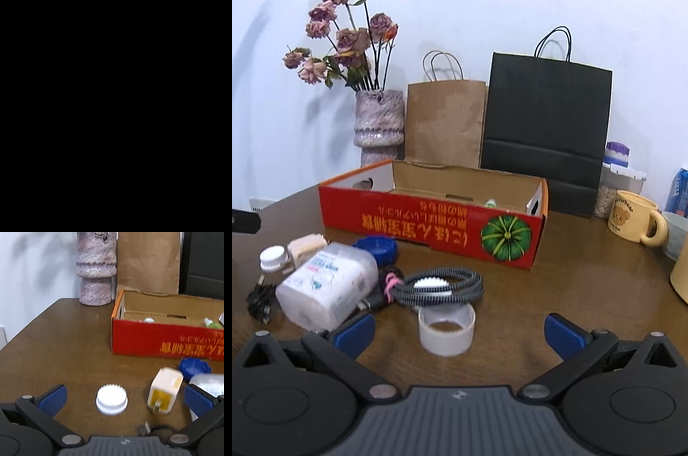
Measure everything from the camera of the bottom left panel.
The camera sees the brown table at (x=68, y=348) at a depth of 34.8 cm.
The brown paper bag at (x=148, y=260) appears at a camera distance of 54.7 cm.
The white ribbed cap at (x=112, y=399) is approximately 4.1 cm in width.
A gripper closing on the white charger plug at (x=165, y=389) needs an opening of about 3.3 cm.
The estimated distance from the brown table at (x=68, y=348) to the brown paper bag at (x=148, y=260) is 38.2 cm.
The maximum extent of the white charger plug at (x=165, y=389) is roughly 6.2 cm.
